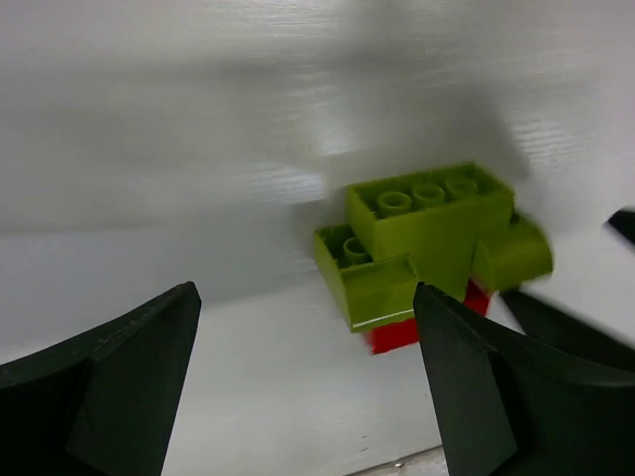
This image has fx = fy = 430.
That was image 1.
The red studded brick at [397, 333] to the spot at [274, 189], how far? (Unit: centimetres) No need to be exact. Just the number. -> 9
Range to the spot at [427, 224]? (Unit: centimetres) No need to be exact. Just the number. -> 17
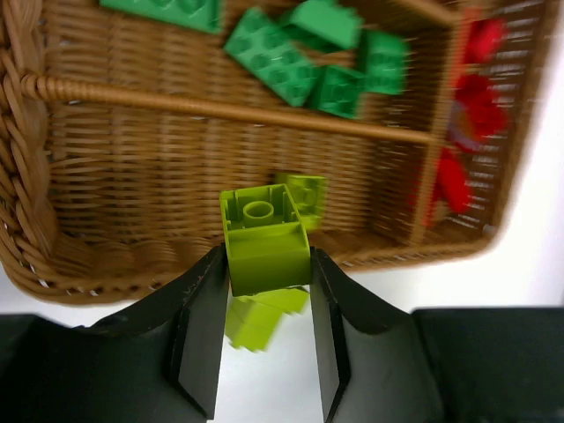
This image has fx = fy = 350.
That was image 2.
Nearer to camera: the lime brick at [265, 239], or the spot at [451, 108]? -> lime brick at [265, 239]
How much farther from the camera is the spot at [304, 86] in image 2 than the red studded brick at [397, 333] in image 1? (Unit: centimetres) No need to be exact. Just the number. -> 5
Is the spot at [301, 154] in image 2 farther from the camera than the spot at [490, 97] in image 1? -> yes
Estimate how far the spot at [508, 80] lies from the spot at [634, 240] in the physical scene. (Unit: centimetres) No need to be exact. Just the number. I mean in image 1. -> 10
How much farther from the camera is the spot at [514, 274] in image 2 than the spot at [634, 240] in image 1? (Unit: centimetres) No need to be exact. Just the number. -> 30
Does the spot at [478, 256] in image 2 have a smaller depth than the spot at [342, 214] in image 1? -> no
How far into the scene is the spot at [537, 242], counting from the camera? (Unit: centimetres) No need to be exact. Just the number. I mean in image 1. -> 17
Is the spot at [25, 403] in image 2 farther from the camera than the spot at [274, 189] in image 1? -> no
